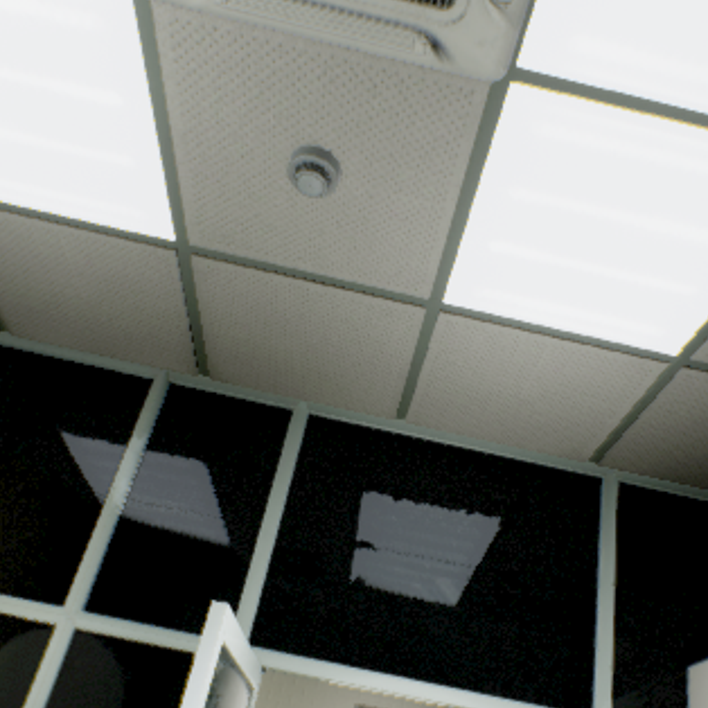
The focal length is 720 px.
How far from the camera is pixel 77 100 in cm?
245

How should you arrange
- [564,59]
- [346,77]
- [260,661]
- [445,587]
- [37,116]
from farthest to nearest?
[445,587]
[260,661]
[37,116]
[346,77]
[564,59]

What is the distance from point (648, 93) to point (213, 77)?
1236mm

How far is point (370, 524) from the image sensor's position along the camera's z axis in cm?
333

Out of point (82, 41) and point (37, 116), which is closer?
point (82, 41)

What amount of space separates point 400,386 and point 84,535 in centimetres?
157

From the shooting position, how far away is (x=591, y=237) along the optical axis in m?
2.44

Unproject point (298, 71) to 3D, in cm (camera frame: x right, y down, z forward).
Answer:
(-15, -78, 220)

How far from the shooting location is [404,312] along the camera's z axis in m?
2.94

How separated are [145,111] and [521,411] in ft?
6.52

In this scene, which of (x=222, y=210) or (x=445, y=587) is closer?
(x=222, y=210)

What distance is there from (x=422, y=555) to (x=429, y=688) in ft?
1.98

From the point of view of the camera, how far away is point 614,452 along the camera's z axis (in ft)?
11.3

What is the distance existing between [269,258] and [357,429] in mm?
1118

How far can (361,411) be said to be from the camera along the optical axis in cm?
363

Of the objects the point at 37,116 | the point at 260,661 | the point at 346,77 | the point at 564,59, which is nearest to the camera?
the point at 564,59

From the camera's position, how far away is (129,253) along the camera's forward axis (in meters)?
3.01

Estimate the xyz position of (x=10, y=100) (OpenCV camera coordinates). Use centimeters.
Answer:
(-110, -79, 252)

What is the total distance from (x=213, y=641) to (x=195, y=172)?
1548 millimetres

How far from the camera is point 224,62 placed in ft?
7.31

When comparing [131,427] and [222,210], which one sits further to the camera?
[131,427]

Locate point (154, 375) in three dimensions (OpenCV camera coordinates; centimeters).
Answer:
(-98, 13, 366)

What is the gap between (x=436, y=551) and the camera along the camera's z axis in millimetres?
3280
